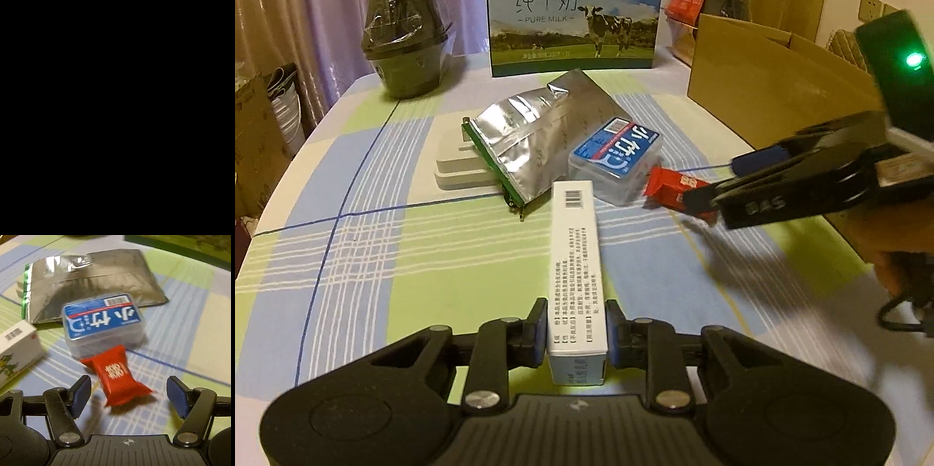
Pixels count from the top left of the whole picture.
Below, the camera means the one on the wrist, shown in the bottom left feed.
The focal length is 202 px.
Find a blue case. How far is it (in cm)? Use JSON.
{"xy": [103, 321], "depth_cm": 20.3}
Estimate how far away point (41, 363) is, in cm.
19.8
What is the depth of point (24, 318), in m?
0.224
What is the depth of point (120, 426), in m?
0.159
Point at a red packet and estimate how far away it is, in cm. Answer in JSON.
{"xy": [119, 377], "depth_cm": 17.0}
